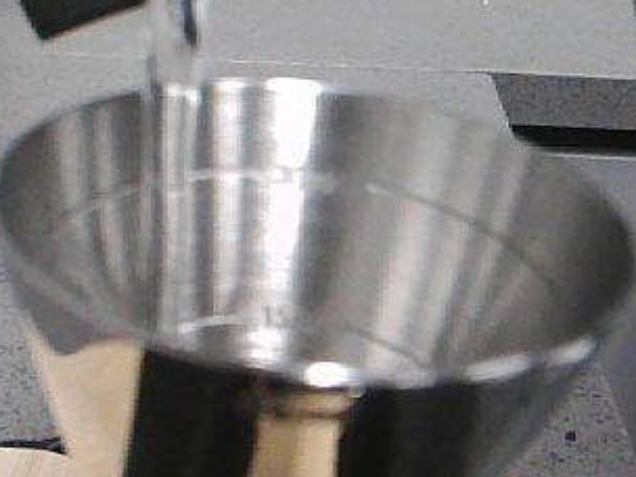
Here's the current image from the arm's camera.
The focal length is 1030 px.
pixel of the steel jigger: x=310, y=237
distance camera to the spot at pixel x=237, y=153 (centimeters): 9.6
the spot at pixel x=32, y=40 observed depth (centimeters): 73.8
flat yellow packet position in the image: Not in this picture.
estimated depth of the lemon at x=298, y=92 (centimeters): No lemon in this image.
